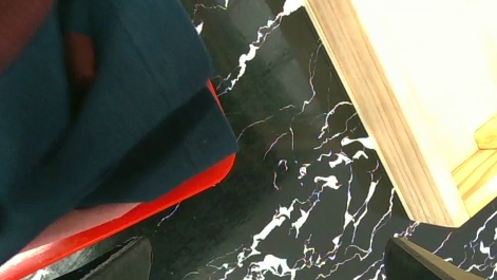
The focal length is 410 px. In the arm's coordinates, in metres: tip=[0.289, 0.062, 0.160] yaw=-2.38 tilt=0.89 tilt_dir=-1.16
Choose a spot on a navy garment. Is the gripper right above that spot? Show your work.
Navy garment: at (15, 162)
Going straight down, the gripper lands at: (186, 212)
Offset right in the image ≈ -0.076 m
Offset up in the image ≈ 0.031 m
Image right, in the arm's axes = (cos(yaw), sin(yaw)) = (cos(-2.38), sin(-2.38)) = (-0.724, -0.690)
Image up, in the arm's axes = (-sin(yaw), cos(yaw)) = (0.690, -0.724)
Move = offset right · image right + offset up · image up = -0.076 · (-0.724, -0.690) + 0.031 · (0.690, -0.724) = (0.076, 0.030) m
Goal = tip + move = (0.289, 0.062) + (0.076, 0.030) = (0.365, 0.092) m
Length of the move = √(0.076² + 0.030²) = 0.082 m
Lined up (within 0.02 m)? 0.082 ≥ 0.02, so no
